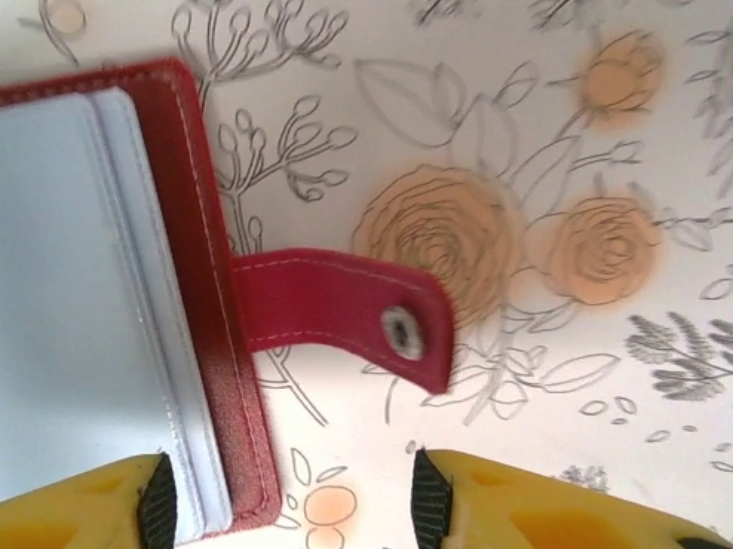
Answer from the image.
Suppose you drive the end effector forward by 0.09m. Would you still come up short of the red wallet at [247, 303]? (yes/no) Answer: no
